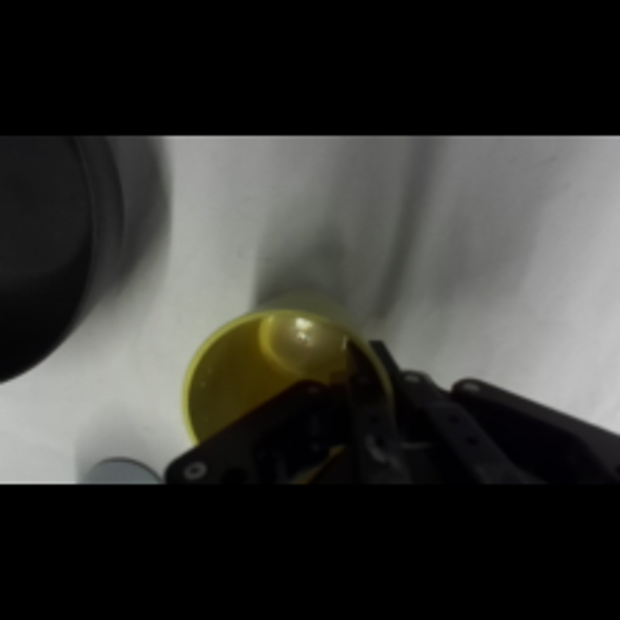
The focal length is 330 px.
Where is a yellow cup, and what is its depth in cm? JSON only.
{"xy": [289, 341], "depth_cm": 19.3}
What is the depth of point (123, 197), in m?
0.182
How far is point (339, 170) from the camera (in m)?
0.176
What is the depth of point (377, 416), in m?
0.091
